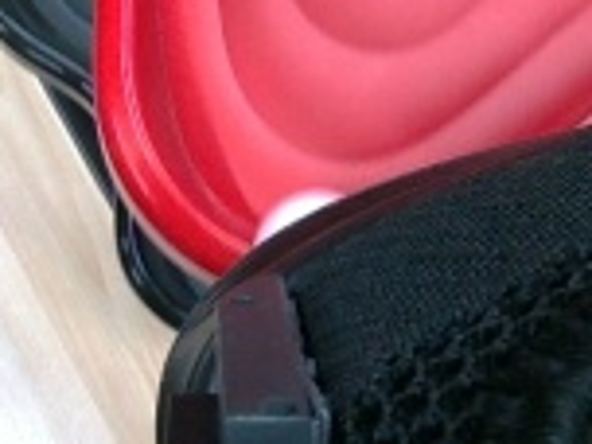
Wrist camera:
Q1. What's the range from the camera to the spot at pixel x=111, y=87?
A1. 9.2 inches

Q2. What's the range from the camera to the spot at pixel x=9, y=282?
A2. 20.4 inches

Q3. What's the range from the camera to the spot at pixel x=301, y=75?
A3. 9.1 inches

Q4. What's the range from the camera to the spot at pixel x=138, y=403?
A4. 20.4 inches

